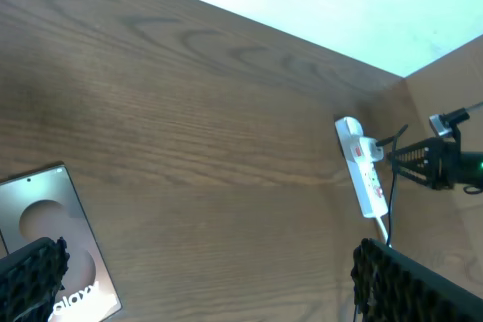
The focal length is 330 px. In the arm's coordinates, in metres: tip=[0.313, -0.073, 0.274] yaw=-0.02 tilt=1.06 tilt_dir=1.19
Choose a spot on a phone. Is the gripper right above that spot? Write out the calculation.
Phone: at (35, 205)
Going straight down, the gripper lands at: (47, 296)
Offset right in the picture ~ -0.031 m
Offset up in the picture ~ 0.080 m
Picture right, in the arm's axes = (cos(yaw), sin(yaw)) = (cos(-0.02), sin(-0.02)) = (1.000, -0.020)
Picture up, in the arm's axes = (-sin(yaw), cos(yaw)) = (0.020, 1.000)
Move = offset right * picture right + offset up * picture up = -0.031 * (1.000, -0.020) + 0.080 * (0.020, 1.000) = (-0.029, 0.081) m
Target = tip + move = (0.313, -0.073) + (-0.029, 0.081) = (0.284, 0.008) m
Distance to move = sqrt((-0.029)**2 + 0.081**2) = 0.086 m
Lined up (within 0.02 m)? 0.086 >= 0.02, so no
